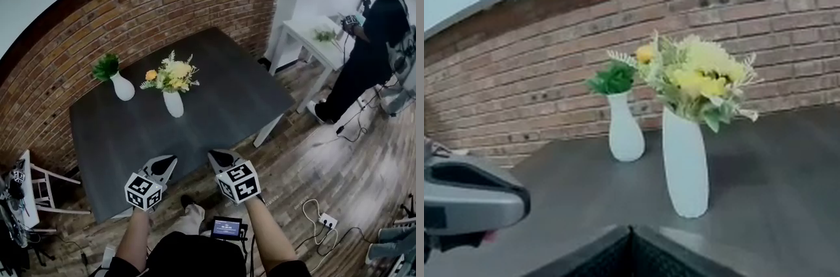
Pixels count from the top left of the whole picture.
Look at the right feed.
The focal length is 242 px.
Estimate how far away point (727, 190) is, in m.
0.468
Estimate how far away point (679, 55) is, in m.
0.368
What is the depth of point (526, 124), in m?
1.105
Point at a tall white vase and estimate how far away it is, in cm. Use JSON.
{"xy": [682, 164], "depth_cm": 39.7}
